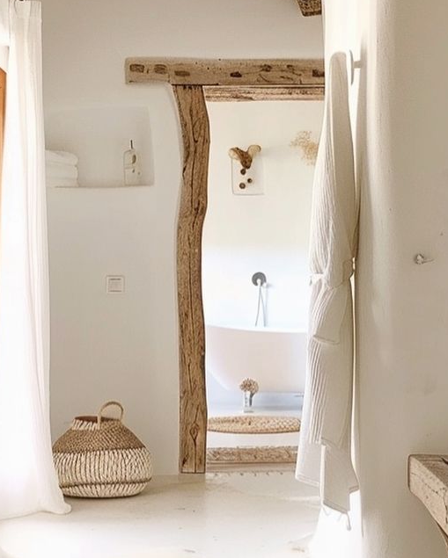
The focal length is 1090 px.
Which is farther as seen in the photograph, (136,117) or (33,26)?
(136,117)

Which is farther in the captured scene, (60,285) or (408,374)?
(60,285)

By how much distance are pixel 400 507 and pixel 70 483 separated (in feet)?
8.74

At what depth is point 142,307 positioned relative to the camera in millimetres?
5672

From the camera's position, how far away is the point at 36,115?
471cm

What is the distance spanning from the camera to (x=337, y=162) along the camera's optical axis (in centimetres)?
296

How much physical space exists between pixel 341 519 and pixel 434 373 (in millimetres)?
802

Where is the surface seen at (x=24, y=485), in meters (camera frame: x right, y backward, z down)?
(-0.89, -4.73, 0.92)

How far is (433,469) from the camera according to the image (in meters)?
2.44

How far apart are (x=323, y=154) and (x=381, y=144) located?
10.9 inches

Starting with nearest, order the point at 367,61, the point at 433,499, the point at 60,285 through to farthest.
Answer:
the point at 433,499 → the point at 367,61 → the point at 60,285

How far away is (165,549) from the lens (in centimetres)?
404

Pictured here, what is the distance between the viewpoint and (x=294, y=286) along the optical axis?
895cm

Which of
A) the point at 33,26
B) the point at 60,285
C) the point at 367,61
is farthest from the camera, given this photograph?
the point at 60,285

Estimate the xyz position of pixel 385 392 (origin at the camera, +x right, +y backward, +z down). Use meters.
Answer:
(0.40, -2.72, 0.29)

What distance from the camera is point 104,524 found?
14.9 ft

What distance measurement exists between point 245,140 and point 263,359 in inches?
77.3

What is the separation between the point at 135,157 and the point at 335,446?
10.6 feet

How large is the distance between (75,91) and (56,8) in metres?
0.42

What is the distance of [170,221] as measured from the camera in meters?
5.72

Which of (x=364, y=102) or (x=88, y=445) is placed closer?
(x=364, y=102)

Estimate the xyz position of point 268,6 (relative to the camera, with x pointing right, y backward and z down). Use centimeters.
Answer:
(23, -568, -138)

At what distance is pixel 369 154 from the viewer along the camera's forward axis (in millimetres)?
2869
